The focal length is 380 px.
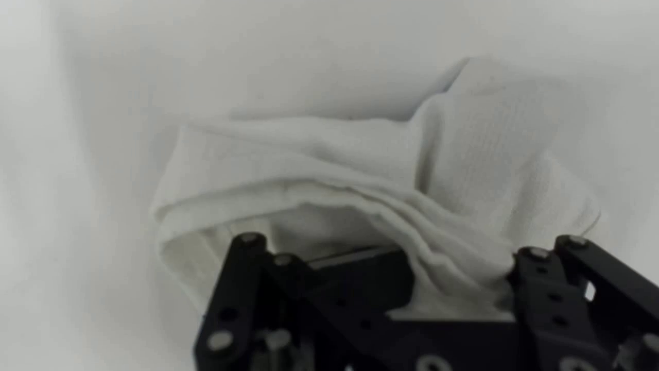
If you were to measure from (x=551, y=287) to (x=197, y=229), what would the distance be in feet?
0.39

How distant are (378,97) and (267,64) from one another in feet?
0.14

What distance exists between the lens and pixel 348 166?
0.468 feet

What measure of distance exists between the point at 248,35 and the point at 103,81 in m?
0.06

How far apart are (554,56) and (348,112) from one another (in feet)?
0.27

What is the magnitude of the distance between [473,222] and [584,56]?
76mm

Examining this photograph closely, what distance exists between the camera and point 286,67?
0.14m

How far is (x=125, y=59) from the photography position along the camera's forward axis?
14.1 cm

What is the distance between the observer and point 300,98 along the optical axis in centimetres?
14.6

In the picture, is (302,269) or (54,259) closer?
(302,269)

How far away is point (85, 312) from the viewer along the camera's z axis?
185 millimetres

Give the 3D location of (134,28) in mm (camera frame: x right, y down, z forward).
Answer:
(-71, -58, 137)

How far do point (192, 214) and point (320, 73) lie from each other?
0.238 feet

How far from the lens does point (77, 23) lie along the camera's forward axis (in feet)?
0.45

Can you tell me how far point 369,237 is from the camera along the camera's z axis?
0.487ft

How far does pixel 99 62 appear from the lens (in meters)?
0.14

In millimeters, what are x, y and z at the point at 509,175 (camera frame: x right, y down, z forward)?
(70, -5, 148)

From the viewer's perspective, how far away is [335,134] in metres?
0.14

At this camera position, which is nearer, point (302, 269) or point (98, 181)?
point (302, 269)

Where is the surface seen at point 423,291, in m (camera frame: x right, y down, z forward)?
(0.034, 0.038, 0.138)
